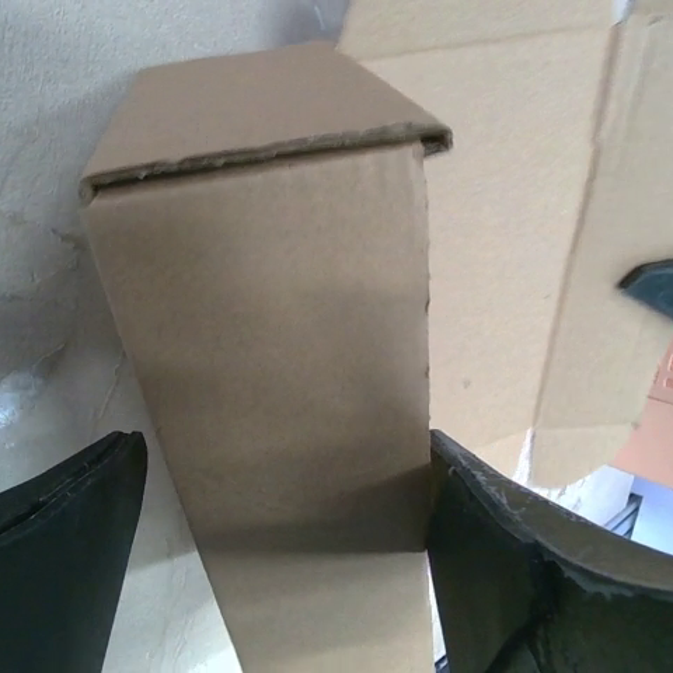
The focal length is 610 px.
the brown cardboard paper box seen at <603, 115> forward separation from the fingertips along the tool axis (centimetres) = 10.4
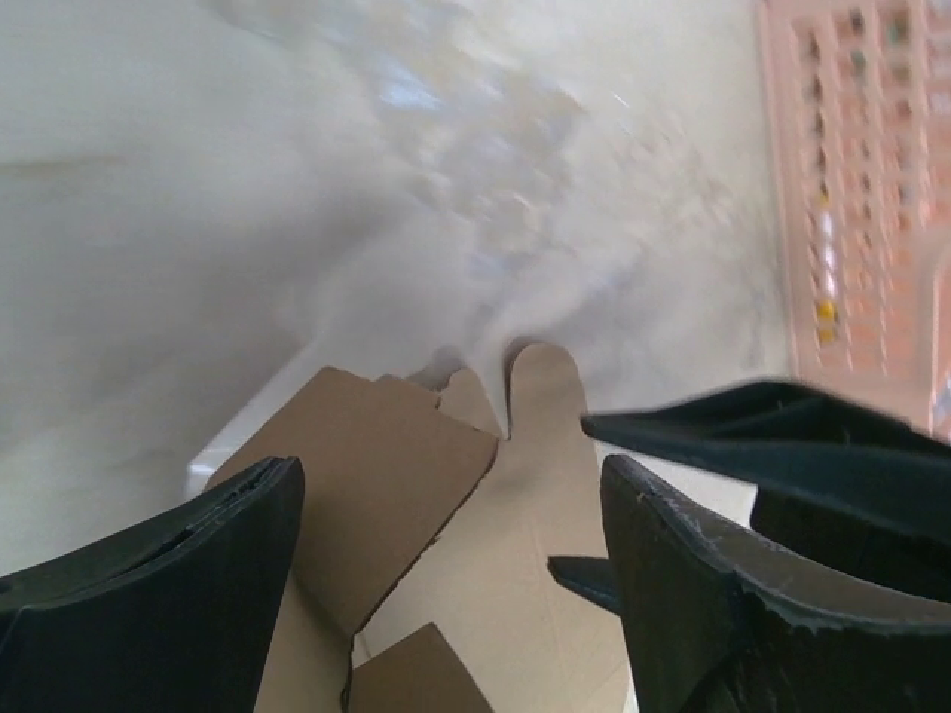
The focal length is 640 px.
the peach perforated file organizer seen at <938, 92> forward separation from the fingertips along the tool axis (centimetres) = 23.6
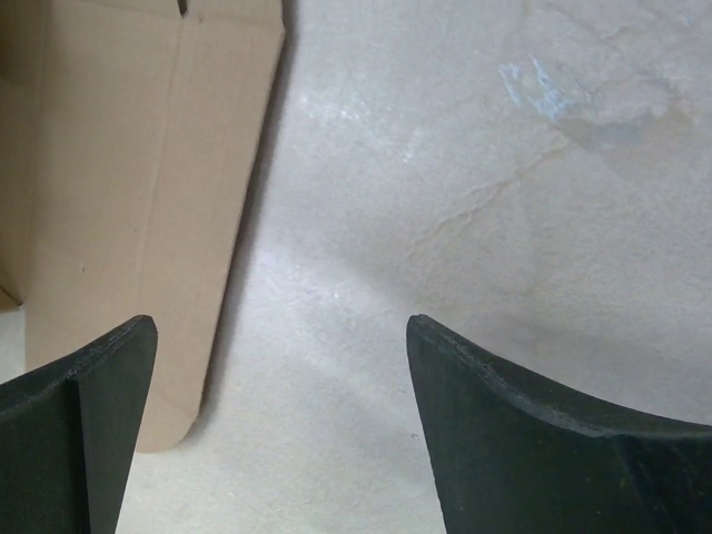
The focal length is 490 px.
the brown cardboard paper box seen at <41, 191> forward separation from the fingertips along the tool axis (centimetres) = 12.7
